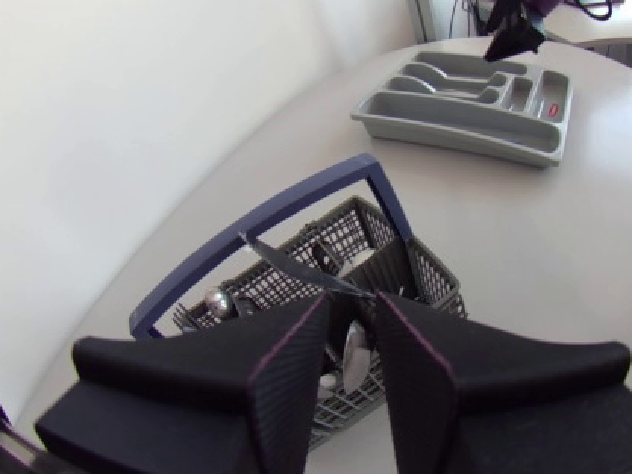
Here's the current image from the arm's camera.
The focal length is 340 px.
From the lens, the spot at pixel (610,339) is about 24.1 centimetres away.
From the lens, the spot at pixel (294,174) is about 60.9 centimetres away.
Measured from the camera, the spot at pixel (397,35) is 109.9 centimetres away.
For the spot at pixel (541,315) versus the spot at pixel (332,37), the deeper object is the spot at pixel (332,37).
The actual distance between the spot at pixel (541,315) and the spot at pixel (346,191) is close to 33.9 centimetres.
